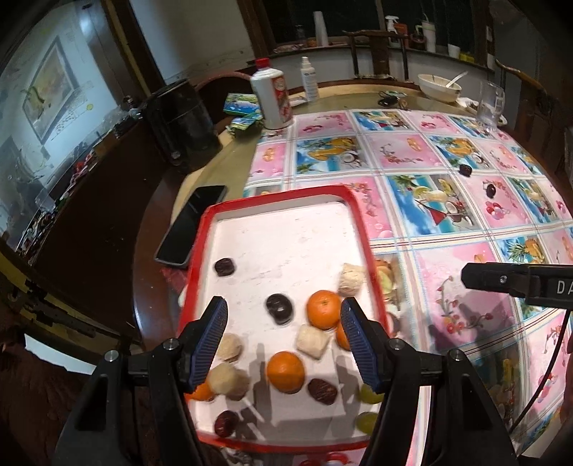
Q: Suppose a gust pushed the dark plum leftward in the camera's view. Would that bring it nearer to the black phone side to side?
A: yes
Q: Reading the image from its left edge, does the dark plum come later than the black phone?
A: yes
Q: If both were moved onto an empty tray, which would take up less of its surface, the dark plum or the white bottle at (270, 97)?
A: the dark plum
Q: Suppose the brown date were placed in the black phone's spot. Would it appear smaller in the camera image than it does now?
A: yes
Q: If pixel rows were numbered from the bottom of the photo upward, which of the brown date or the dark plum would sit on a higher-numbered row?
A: the dark plum
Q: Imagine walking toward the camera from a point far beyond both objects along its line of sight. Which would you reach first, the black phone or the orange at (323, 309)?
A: the black phone
